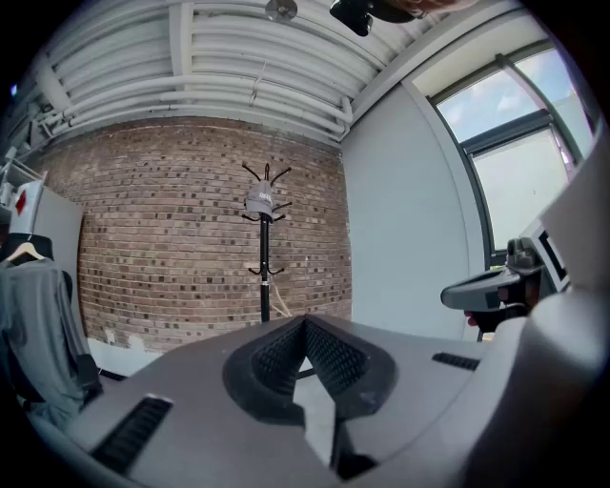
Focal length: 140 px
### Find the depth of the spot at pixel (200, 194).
1.040 metres

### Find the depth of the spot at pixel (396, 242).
1.214 metres

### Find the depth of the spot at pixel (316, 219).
1.521 metres

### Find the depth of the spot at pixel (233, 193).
1.174 metres

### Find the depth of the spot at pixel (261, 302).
0.876 metres

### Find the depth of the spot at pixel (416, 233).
1.055 metres

